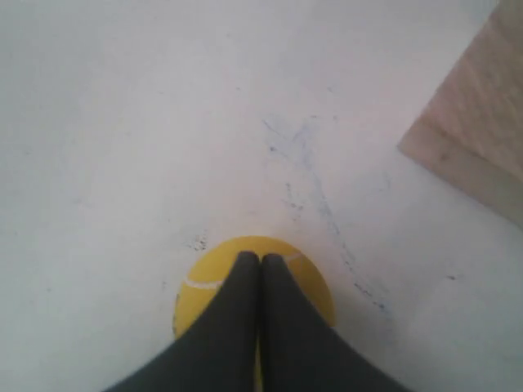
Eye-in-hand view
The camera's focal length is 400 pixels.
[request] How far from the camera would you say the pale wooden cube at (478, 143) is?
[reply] 11.4 cm.
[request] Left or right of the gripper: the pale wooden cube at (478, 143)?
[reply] Right.
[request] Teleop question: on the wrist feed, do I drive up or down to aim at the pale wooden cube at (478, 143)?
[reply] Up.
